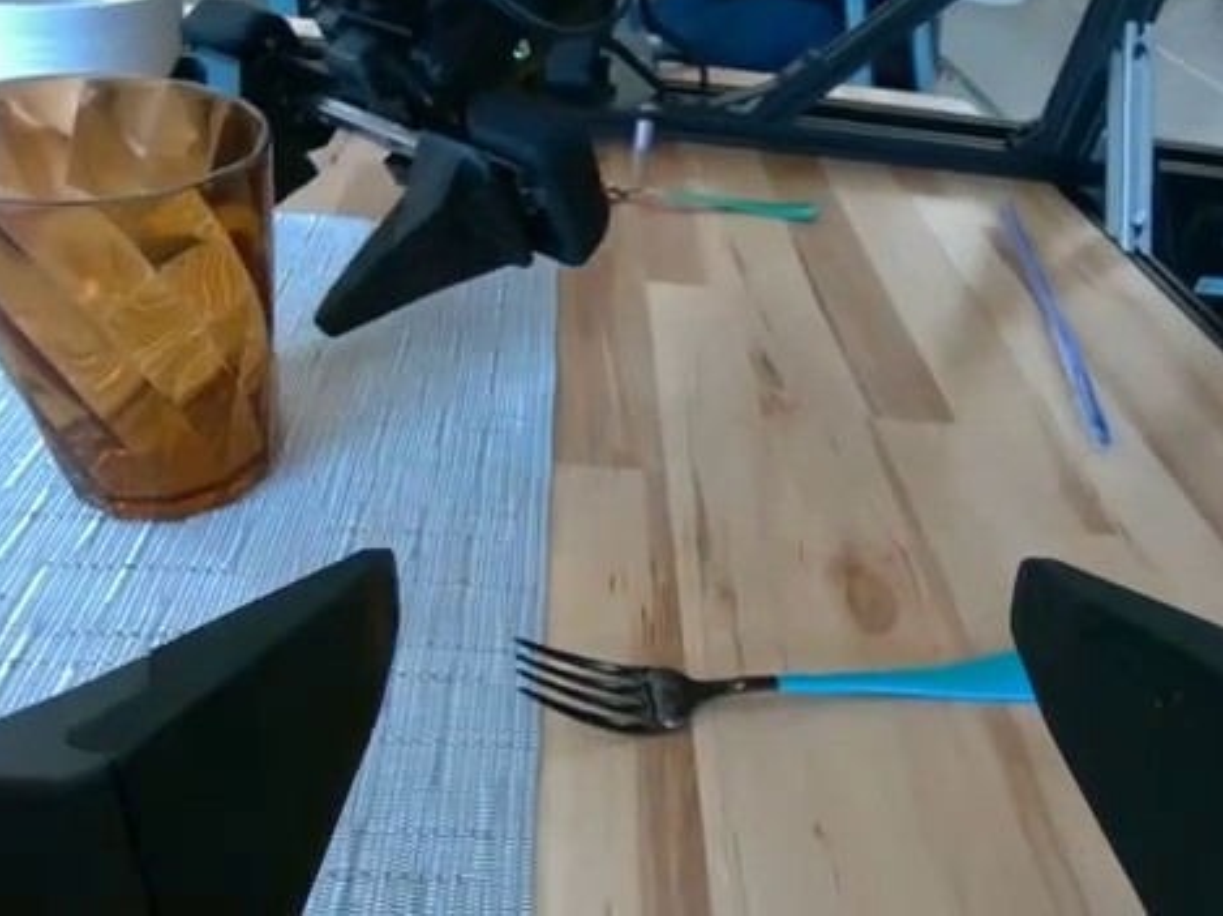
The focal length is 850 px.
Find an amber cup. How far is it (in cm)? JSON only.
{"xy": [53, 241], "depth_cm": 20.2}
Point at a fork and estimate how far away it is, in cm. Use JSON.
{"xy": [627, 698], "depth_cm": 24.2}
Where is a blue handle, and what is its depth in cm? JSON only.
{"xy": [981, 679], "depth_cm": 26.4}
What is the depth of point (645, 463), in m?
0.324
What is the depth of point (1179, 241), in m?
0.657
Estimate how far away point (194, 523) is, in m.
0.269
